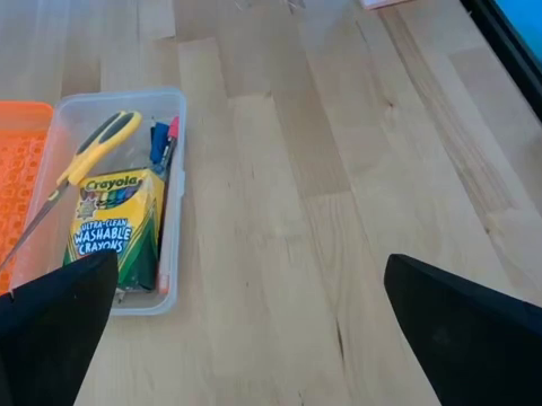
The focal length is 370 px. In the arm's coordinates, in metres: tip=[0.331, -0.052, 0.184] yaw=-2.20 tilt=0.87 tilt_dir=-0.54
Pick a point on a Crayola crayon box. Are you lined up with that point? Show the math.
Crayola crayon box: pixel (112, 221)
Where the gripper would land, going straight down: (260, 355)
Error right in the picture ≈ -0.112 m
Error up in the picture ≈ 0.096 m
Picture right, in the arm's axes = (cos(yaw), sin(yaw)) = (cos(-2.20), sin(-2.20)) = (-0.589, -0.808)
Picture up, in the arm's axes = (-sin(yaw), cos(yaw)) = (0.808, -0.589)
Move = error right × picture right + error up × picture up = -0.112 × (-0.589, -0.808) + 0.096 × (0.808, -0.589) = (0.144, 0.034) m
Goal = tip + move = (0.331, -0.052) + (0.144, 0.034) = (0.475, -0.018) m
Length of the move = √(0.144² + 0.034²) = 0.148 m
Lined up (within 0.02 m)? 0.148 ≥ 0.02, so no
